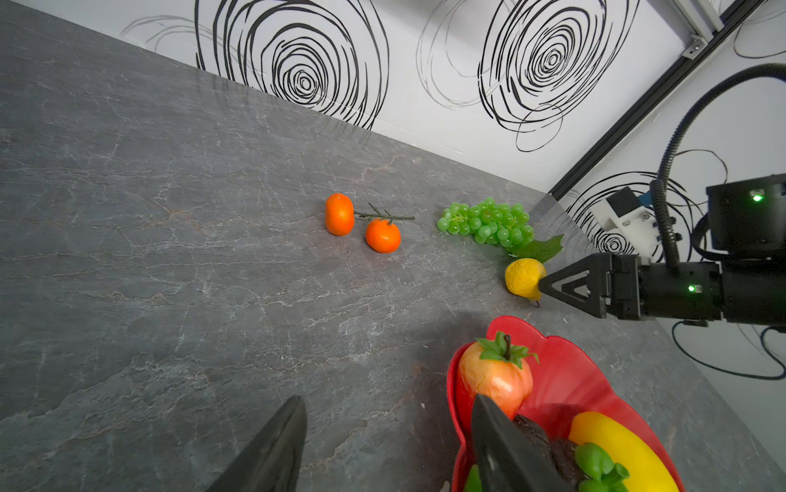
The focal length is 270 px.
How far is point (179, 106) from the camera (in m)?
0.340
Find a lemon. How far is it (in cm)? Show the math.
Pixel: (525, 272)
Edge pixels: (520, 295), (529, 258)
Size in the image = √((529 - 520)² + (295 - 258)²) = 38 px
True size ≈ 5.2 cm
Depth = focal length × true size / size in the image = 270 × 5.2 / 38 = 36.9 cm
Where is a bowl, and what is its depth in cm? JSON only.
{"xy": [571, 390], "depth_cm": 29.5}
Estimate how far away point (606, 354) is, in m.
0.417
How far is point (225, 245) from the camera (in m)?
0.250
